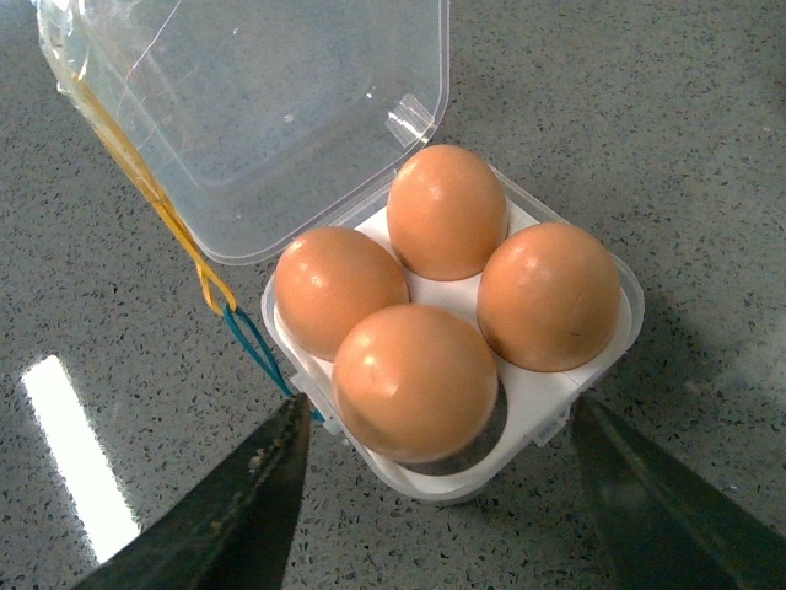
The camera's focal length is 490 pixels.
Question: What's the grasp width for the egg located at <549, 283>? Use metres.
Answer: 0.040m

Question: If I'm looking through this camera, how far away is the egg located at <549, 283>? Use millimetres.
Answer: 133mm

